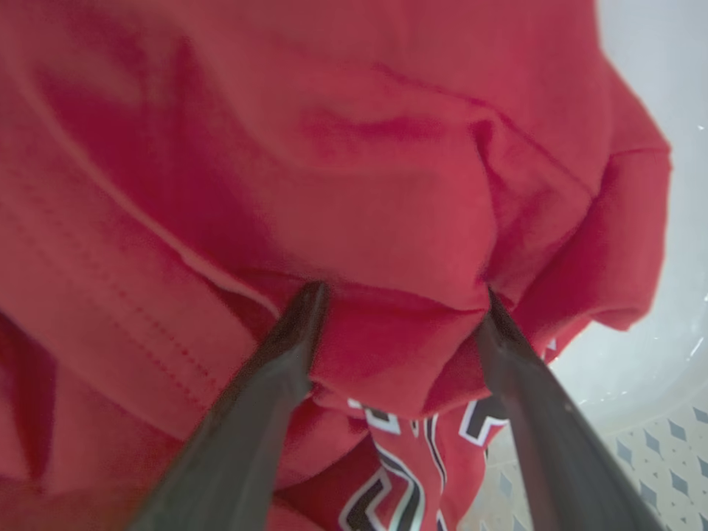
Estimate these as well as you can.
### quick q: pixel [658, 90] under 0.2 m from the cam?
Yes.

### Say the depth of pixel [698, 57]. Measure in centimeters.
10.2 cm.

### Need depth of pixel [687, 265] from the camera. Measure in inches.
4.8 in.

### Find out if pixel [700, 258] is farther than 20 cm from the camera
No.

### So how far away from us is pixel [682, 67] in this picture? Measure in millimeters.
104 mm.

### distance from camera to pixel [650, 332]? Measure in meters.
0.133 m.

